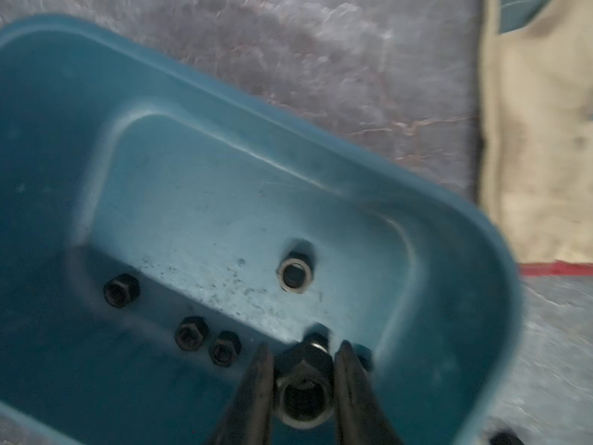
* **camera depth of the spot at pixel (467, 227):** 0.10m.
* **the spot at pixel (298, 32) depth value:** 0.14m.
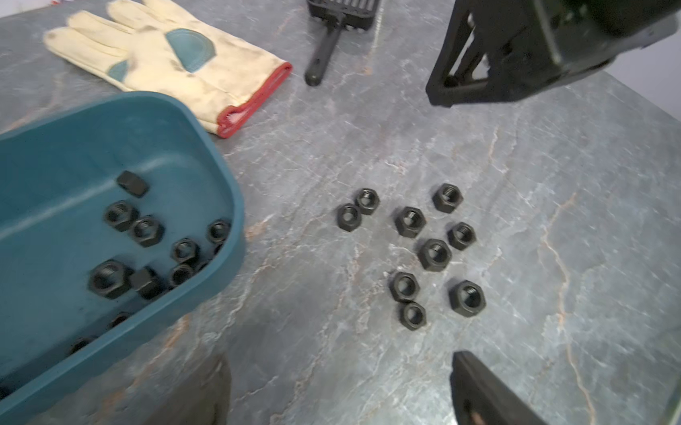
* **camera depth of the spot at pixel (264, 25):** 0.37m.
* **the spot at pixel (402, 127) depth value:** 0.31m.
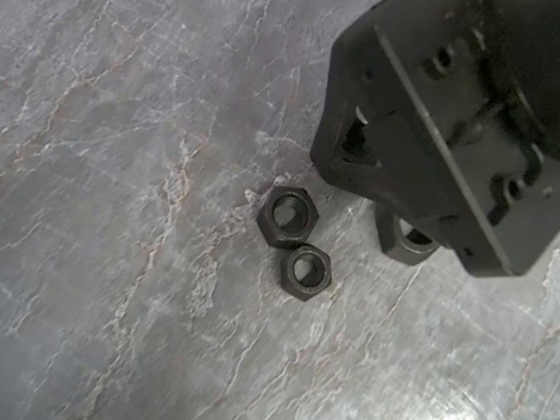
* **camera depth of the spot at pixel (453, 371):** 0.21m.
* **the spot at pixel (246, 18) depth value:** 0.23m.
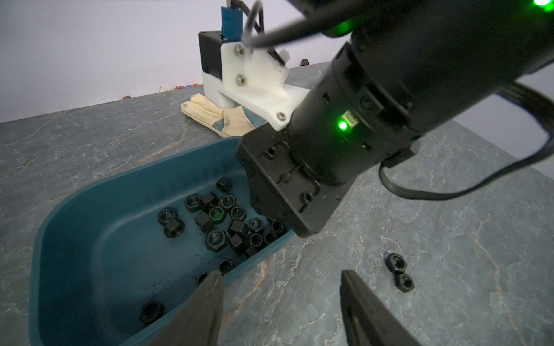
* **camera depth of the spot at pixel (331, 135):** 0.09m.
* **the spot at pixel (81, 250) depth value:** 0.21m.
